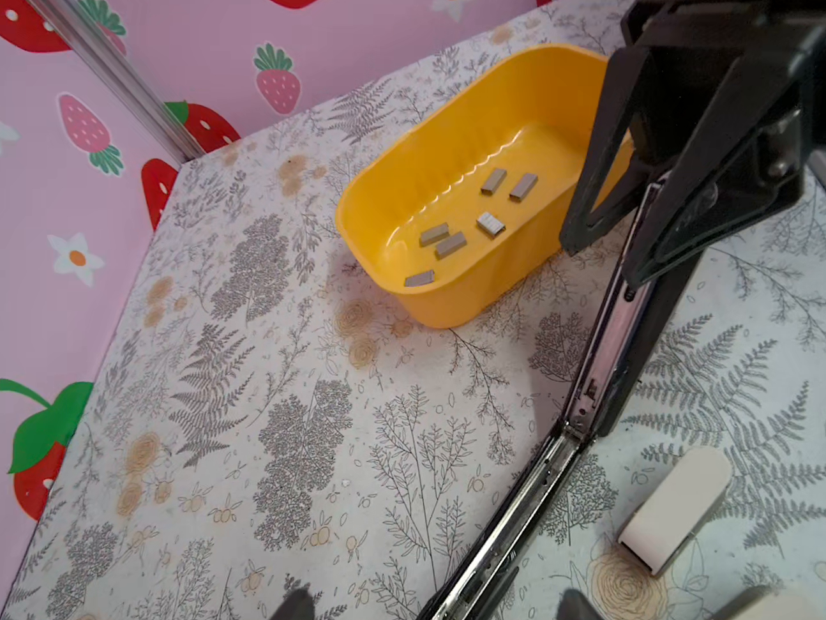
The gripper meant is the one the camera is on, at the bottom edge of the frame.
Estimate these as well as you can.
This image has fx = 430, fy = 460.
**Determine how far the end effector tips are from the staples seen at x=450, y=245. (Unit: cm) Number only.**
32.7

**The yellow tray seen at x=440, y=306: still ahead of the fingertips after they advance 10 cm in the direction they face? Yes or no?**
yes

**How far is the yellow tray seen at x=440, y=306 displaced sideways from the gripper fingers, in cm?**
right by 0.5

